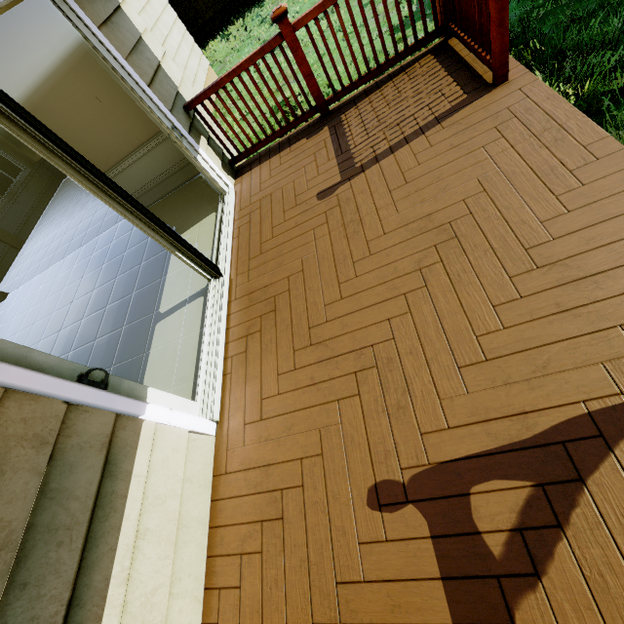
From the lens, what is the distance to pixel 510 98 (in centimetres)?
241

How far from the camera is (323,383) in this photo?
203 cm

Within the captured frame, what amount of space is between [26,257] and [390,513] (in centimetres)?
934

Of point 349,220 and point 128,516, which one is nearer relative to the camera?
point 128,516

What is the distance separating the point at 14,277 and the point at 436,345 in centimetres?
907

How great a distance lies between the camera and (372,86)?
3.47 metres

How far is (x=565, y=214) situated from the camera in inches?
70.6

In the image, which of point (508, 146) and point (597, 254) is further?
point (508, 146)

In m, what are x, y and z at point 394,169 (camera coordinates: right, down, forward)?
(0.70, -1.22, 2.66)

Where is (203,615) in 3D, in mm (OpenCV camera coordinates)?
(-596, 1665, 1710)

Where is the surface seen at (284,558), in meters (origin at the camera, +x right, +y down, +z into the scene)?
(-0.15, 1.30, 1.65)

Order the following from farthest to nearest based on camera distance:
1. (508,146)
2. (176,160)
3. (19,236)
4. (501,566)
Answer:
(19,236)
(176,160)
(508,146)
(501,566)

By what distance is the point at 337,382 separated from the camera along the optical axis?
6.50ft

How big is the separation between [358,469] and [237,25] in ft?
42.0

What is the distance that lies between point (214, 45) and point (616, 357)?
13052mm

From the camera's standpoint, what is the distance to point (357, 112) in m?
3.37

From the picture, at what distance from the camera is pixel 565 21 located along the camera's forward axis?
302 cm

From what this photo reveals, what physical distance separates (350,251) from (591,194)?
1469 mm

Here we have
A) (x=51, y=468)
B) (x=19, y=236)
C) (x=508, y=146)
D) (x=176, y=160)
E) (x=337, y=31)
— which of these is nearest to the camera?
(x=51, y=468)

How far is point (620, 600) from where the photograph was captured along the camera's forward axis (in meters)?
1.08

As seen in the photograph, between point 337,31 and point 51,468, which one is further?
point 337,31

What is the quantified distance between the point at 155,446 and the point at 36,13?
4.42 m

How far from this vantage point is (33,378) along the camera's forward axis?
1401 millimetres
